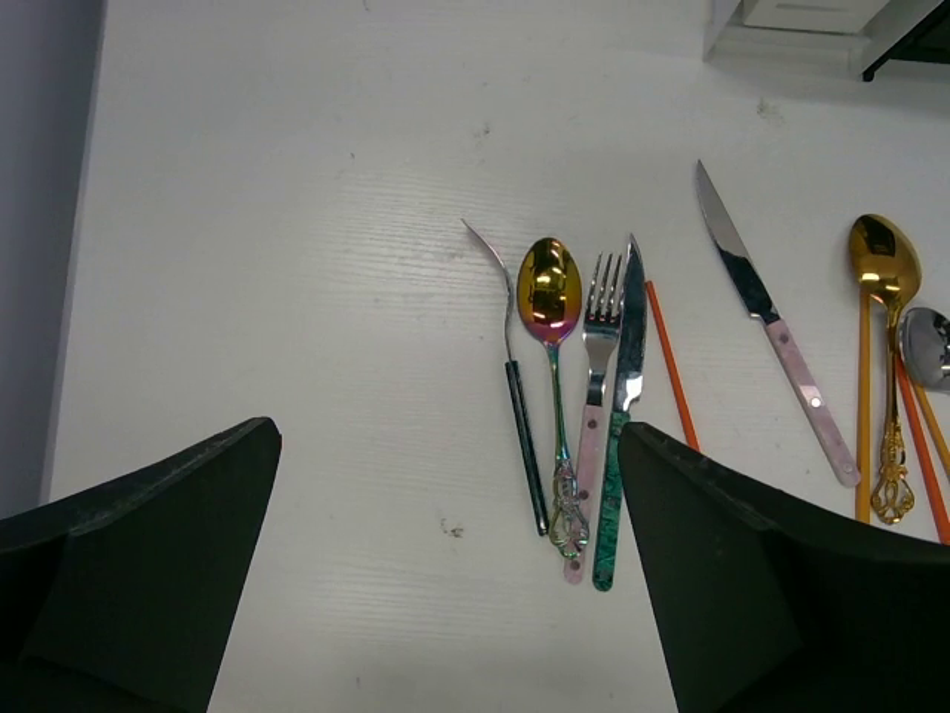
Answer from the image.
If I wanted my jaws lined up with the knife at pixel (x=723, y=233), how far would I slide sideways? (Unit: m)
right: 0.175 m
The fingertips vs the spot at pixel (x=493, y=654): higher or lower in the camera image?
higher
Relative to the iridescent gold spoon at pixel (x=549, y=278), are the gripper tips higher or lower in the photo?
lower
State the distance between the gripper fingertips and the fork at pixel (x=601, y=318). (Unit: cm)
26.1 cm
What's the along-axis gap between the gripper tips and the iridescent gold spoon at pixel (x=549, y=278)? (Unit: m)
0.191 m
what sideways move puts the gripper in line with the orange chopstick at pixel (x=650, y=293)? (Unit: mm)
right: 126 mm
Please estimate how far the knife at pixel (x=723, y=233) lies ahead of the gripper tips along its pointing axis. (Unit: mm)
234 mm
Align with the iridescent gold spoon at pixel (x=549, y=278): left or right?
right
